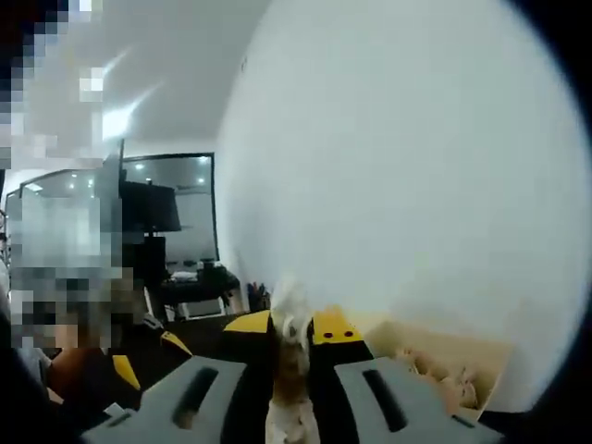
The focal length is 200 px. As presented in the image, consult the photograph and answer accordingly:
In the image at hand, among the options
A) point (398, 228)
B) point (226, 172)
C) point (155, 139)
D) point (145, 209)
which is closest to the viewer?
point (398, 228)

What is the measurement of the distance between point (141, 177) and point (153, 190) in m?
1.807

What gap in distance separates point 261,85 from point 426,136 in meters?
0.863

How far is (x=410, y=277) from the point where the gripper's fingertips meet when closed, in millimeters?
193

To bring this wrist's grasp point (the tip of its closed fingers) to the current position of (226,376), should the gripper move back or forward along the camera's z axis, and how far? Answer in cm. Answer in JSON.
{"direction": "back", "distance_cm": 8.3}

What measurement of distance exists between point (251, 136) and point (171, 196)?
0.842m

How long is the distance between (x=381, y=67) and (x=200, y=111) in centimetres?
213.8

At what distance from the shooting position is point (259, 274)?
89.3 centimetres

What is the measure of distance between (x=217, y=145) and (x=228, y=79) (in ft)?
3.117

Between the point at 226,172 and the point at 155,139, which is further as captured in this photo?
the point at 155,139

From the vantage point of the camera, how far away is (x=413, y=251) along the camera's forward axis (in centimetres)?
23.5

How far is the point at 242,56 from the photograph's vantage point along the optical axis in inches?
45.77

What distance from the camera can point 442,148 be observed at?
0.179 metres

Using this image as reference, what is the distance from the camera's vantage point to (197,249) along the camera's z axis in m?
2.450

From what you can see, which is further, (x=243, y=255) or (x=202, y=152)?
(x=202, y=152)

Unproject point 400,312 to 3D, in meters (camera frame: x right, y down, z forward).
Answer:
(0.167, 0.142, 0.249)

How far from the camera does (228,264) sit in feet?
5.847

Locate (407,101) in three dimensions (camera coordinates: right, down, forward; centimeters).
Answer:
(16.4, -17.4, 20.8)

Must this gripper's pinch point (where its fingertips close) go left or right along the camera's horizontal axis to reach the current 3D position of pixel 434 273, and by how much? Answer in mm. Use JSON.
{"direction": "right", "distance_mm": 173}

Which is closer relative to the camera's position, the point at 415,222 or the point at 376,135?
the point at 415,222

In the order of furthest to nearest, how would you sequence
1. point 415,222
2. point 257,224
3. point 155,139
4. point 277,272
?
point 155,139 > point 257,224 > point 277,272 > point 415,222

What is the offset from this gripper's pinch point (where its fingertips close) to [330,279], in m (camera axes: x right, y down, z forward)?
(0.070, 0.073, 0.286)

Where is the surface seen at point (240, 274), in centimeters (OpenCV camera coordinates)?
(-36.7, 36.6, 129.1)

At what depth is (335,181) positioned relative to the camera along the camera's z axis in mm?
383

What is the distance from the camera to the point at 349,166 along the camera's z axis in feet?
1.123

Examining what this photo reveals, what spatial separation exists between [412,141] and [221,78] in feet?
6.066

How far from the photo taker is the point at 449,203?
0.600 feet
